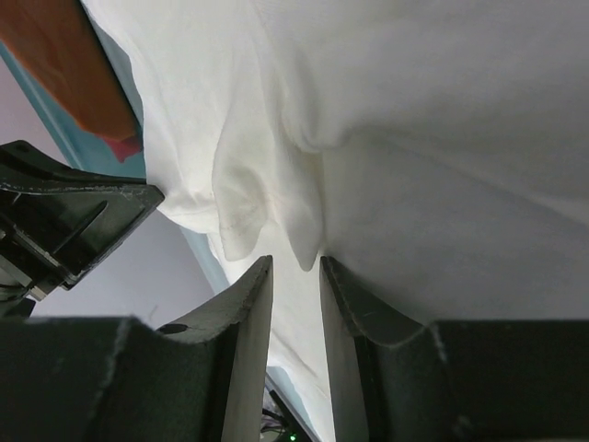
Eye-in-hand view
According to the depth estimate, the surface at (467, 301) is 9.7 centimetres from the camera.
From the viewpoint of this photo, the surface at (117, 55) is 34.0 centimetres away.
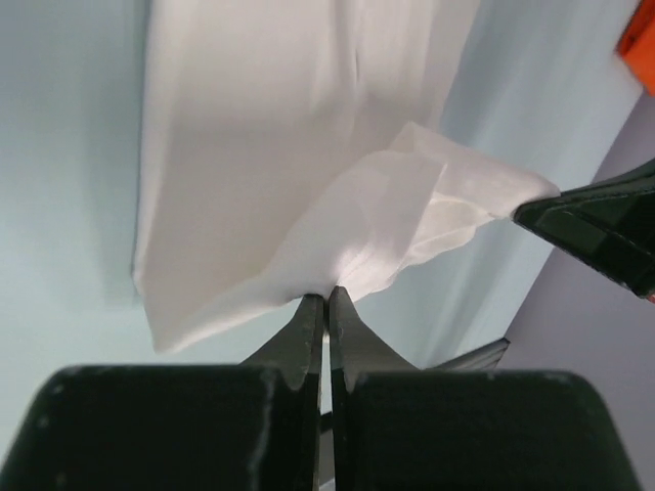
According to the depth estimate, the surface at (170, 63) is 17.1 centimetres from the camera.
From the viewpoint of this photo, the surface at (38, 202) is 16.6 centimetres away.
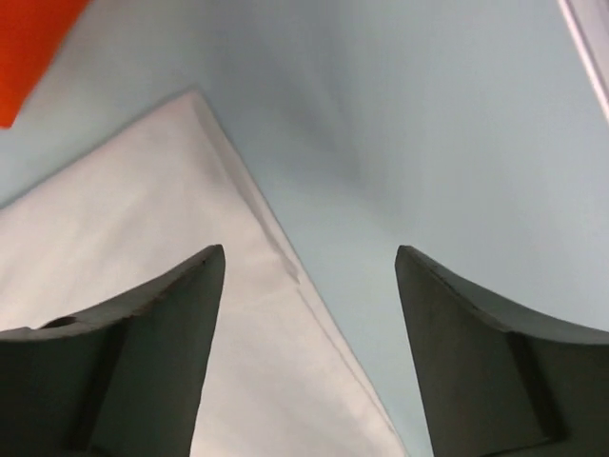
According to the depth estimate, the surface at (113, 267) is 23.5 centimetres from the camera.
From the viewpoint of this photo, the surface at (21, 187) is 21.8 centimetres away.
